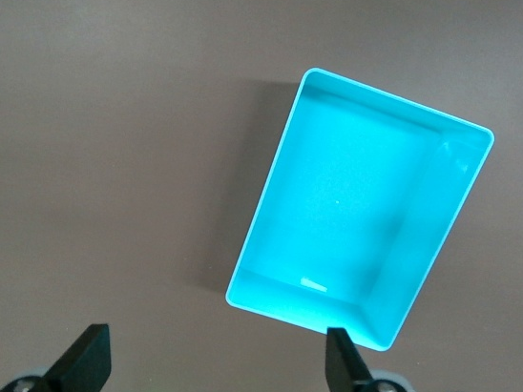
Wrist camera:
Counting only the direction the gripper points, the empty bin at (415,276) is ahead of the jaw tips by 32 cm.
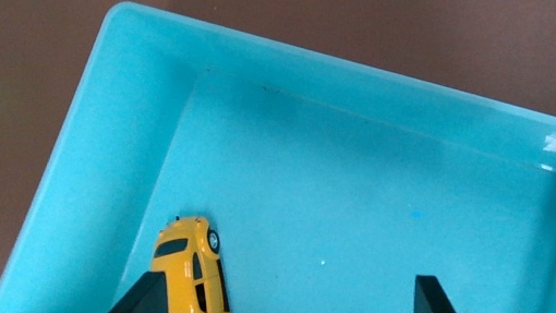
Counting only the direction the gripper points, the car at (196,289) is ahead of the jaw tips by 12 cm.
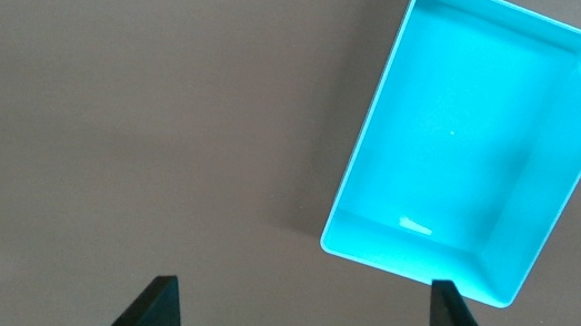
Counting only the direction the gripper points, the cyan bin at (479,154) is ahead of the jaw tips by 40 cm.
